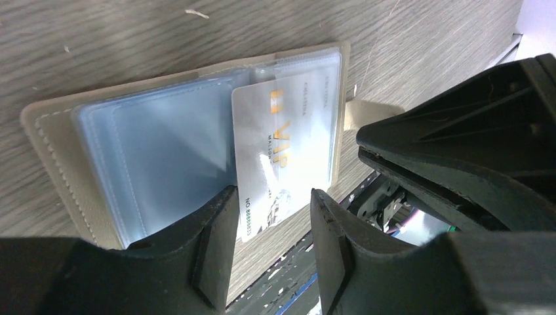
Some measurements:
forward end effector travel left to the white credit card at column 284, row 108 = 3.8 cm
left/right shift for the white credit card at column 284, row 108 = right 0.6 cm
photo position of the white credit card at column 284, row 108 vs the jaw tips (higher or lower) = higher
